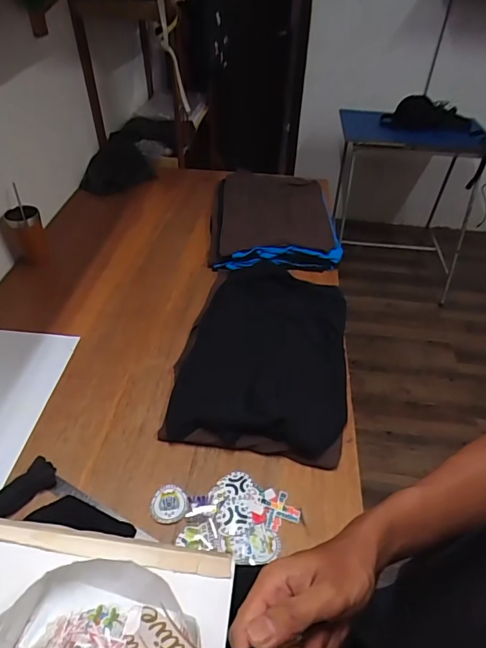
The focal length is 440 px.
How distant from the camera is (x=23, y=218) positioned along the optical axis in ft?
3.63

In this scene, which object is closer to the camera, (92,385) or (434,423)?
(92,385)

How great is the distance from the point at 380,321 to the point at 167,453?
1737 mm

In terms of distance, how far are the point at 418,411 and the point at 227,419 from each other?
1341 mm

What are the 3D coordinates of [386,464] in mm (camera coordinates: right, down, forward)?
(547, 535, 1672)

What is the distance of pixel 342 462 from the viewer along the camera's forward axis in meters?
0.81

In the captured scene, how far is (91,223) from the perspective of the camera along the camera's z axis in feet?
4.18

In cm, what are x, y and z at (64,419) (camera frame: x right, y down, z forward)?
(-34.7, 18.5, 85.1)

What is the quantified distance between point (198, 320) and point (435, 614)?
76.7 cm

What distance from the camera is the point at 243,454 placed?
0.81m

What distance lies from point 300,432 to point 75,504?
40.5cm

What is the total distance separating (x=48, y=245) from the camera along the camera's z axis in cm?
117.2

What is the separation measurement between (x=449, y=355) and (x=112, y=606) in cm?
202.6

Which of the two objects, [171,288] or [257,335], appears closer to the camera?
[257,335]

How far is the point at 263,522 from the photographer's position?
2.348 ft

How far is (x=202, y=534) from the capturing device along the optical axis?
70.0 centimetres

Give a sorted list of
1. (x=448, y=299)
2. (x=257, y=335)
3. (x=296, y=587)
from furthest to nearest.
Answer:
(x=448, y=299), (x=257, y=335), (x=296, y=587)

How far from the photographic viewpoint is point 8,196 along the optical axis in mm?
1167

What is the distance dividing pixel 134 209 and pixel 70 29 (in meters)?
0.62

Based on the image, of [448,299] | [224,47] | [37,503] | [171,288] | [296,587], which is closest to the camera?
[296,587]

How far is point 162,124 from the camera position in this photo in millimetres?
1805

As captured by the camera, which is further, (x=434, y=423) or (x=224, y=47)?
(x=224, y=47)

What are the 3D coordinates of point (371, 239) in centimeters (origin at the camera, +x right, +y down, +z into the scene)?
(77.1, -50.4, 262.6)
